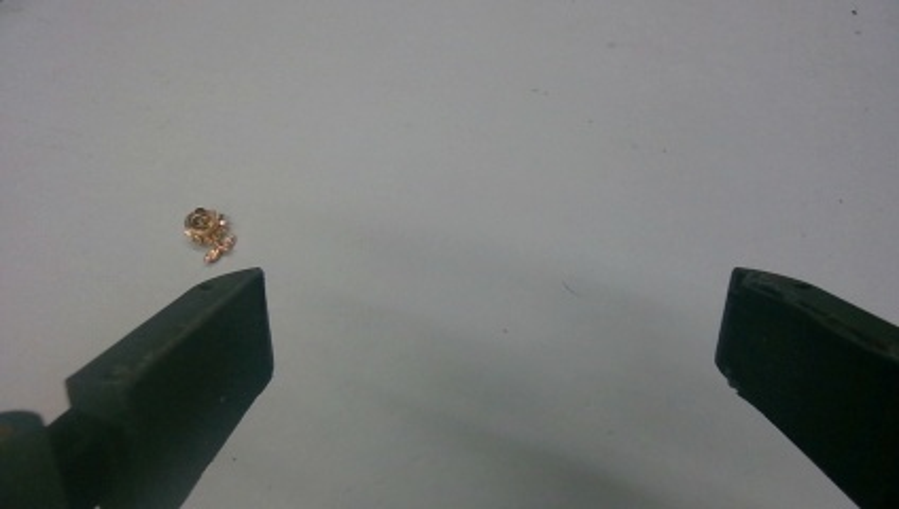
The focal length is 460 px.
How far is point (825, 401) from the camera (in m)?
0.071
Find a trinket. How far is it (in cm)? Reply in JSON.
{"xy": [208, 232], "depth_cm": 17.3}
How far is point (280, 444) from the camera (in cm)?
13.4
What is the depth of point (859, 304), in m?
0.152
